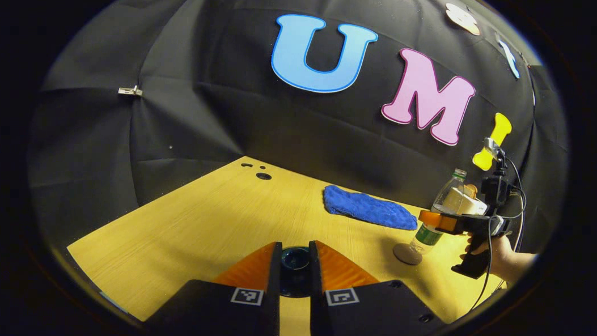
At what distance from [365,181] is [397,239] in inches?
12.09

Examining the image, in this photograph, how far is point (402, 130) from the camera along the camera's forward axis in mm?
534

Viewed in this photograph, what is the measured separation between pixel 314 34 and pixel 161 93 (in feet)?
1.973

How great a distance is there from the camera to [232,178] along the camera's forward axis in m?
0.532

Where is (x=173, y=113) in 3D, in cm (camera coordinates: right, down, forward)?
(-47.7, -23.3, 53.3)

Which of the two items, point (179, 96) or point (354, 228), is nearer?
point (354, 228)

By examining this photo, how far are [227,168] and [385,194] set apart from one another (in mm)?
626

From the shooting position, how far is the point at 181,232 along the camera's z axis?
0.248m

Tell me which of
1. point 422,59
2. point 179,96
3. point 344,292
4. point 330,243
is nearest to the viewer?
point 344,292

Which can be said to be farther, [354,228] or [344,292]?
[354,228]

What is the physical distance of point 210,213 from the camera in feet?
1.097

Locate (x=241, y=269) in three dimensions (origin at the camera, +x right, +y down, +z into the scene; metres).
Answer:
(-0.036, 0.076, 0.095)

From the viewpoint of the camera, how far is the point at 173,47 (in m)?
0.401

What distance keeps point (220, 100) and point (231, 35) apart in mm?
299

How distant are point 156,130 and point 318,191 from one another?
0.666 meters

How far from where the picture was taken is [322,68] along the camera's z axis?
0.485 m

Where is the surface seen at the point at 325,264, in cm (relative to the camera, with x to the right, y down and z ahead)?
(1.9, 7.5, 10.5)

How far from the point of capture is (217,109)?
60.8 centimetres

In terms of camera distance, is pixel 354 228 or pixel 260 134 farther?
pixel 260 134

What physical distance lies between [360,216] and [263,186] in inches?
12.08

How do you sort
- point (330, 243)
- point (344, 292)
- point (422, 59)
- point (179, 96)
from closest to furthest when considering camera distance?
point (344, 292), point (330, 243), point (422, 59), point (179, 96)

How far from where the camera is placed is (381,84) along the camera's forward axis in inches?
18.89

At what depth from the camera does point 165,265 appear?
0.556 ft
